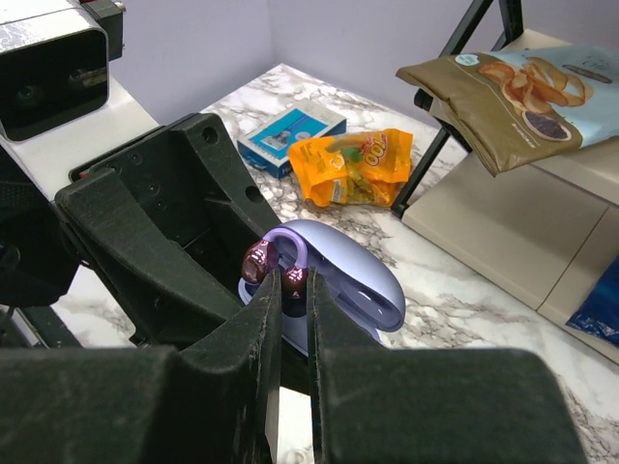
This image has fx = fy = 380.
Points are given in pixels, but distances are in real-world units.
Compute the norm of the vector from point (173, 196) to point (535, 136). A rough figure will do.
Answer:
32 cm
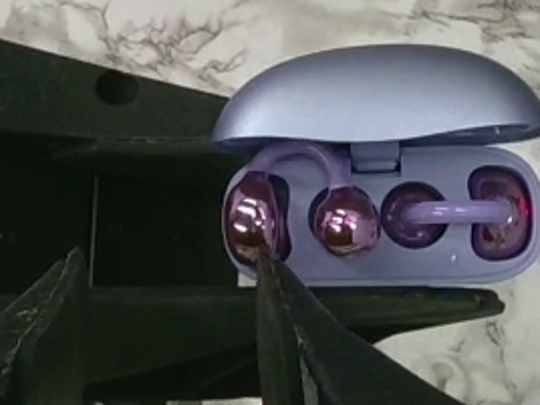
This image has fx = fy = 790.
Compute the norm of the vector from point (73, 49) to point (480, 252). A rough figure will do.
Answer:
45 cm
